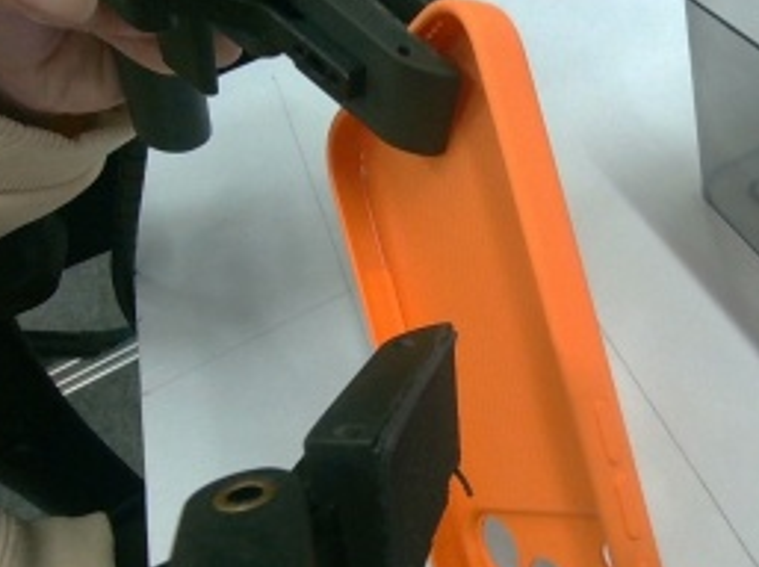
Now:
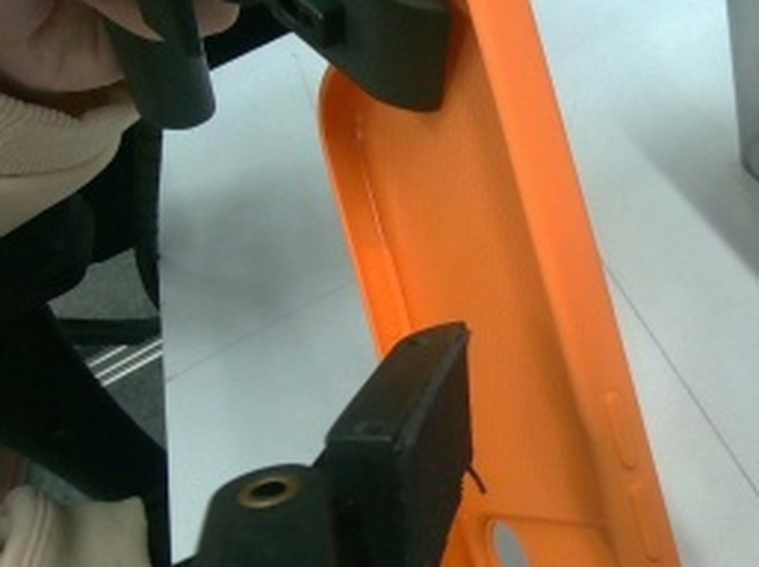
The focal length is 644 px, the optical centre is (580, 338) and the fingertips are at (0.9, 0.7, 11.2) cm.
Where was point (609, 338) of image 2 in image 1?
[596, 352]
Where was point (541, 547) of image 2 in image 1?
[531, 538]
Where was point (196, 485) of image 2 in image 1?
[174, 495]
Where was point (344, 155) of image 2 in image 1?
[349, 188]
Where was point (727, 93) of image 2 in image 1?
[689, 129]
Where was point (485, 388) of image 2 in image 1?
[475, 394]
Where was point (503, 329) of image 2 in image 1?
[497, 343]
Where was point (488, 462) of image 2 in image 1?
[477, 463]
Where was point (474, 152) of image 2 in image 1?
[475, 191]
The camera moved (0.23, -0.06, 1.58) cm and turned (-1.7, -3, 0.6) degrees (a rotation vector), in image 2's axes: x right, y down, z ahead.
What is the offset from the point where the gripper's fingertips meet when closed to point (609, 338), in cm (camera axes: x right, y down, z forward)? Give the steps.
Match in image 1: (596, 352)
Lens distortion: small, but the point shifts too little to triangulate reliably
Depth ≈ 9.5 cm
Right of the camera = (x − centre x) × depth / focal length = (609 − 580) × 9.5 / 644 = 0.4 cm
Down from the camera = (y − centre y) × depth / focal length = (338 − 338) × 9.5 / 644 = 0.0 cm
Offset = (right, down, depth) − fingertips = (0.4, 0.0, 9.5) − (0.9, 0.7, 11.2) = (-0.5, -0.7, -1.7) cm
Between the fingers? maybe
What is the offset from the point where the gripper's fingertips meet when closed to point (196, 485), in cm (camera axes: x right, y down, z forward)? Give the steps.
Match in image 1: (174, 495)
Lens distortion: small
Without the rotation = (174, 495) rotated by (1.7, 3, -0.6) degrees = (224, 474)
Shift in x = 224 − 196 = 28 px
Pixels from centre = 224 − 580 = -356 px
Depth = (focal length × move right − pixels from centre × move ahead) / shift = (644 × 0.23 − (-356) × 1.58) / 28 = (148.12 − (-562.48)) / 28 = 710.6 / 28 = 25.4 cm
Right of the camera ≈ -15.3 cm
Down from the camera ≈ 5.9 cm
Offset = (right, down, depth) − fingertips = (-15.3, 5.9, 25.4) − (0.9, 0.7, 11.2) = (-16.2, 5.2, 14.2) cm
Between the fingers? no
